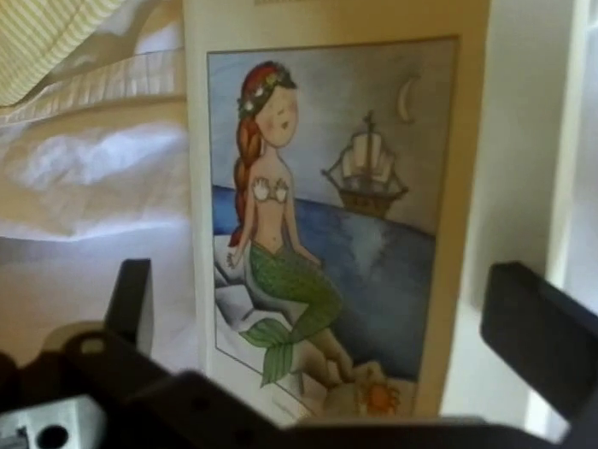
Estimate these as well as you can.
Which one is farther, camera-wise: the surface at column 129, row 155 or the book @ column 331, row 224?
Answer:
The surface at column 129, row 155.
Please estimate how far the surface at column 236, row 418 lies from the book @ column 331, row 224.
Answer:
About 10.6 cm.
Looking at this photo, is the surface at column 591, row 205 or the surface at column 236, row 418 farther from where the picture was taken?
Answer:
The surface at column 591, row 205.
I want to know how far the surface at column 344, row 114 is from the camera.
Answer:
About 17.9 cm.
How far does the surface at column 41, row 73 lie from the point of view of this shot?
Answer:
About 33.6 cm.
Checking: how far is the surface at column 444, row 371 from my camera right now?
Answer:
About 17.3 cm.
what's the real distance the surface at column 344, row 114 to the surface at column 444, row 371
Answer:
About 7.4 cm.
